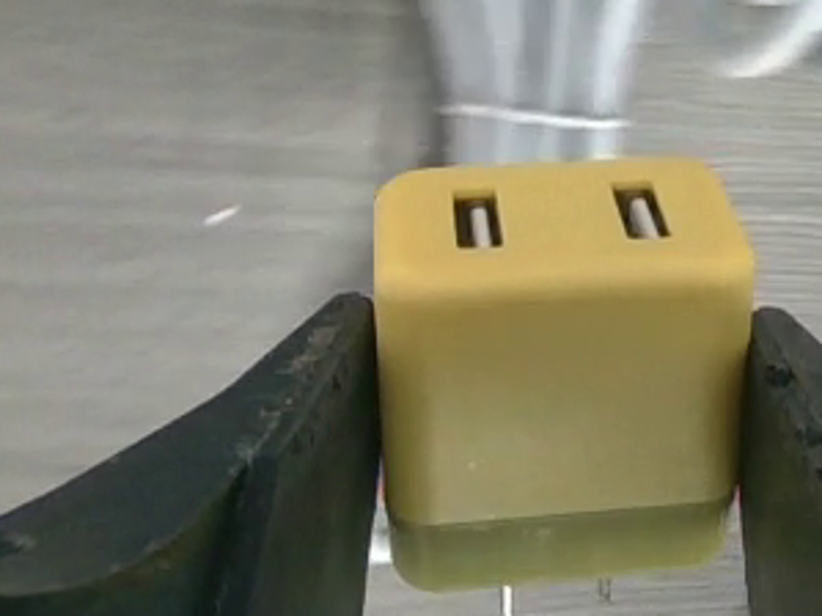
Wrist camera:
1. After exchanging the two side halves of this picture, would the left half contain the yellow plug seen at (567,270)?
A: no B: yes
B: yes
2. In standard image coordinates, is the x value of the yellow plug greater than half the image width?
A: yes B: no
A: yes
